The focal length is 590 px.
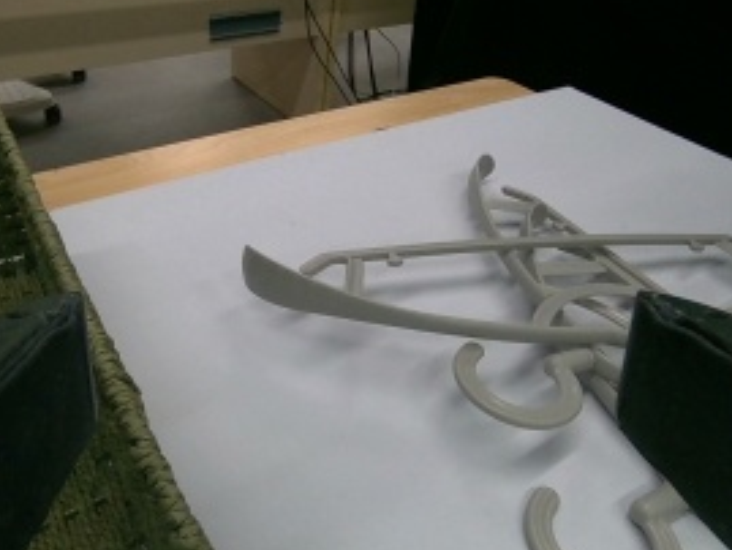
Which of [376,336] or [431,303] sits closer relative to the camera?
[376,336]

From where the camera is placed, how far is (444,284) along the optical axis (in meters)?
0.400

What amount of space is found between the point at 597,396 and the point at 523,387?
4.0cm

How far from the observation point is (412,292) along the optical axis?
0.388m

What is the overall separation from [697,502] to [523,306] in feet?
1.030

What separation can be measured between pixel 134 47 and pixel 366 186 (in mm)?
1172

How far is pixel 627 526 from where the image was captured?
27.8cm

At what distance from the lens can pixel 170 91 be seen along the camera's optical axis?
1.990 metres

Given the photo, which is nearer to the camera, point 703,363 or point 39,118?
point 703,363

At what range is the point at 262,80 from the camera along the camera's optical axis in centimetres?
201.3

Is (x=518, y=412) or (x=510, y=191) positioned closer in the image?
(x=518, y=412)

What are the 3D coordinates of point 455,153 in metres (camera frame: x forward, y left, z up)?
(0.556, -0.081, 0.111)

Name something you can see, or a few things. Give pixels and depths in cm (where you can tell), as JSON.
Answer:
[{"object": "hangers", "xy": [534, 295]}, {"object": "white sheet", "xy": [303, 407], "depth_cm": 30.2}]

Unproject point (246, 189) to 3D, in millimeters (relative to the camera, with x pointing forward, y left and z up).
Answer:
(459, 95, 68)

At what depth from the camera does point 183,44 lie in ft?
4.829

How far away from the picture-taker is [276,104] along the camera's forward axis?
1976 mm

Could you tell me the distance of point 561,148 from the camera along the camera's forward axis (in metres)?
0.594

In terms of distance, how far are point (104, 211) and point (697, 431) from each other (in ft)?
1.330
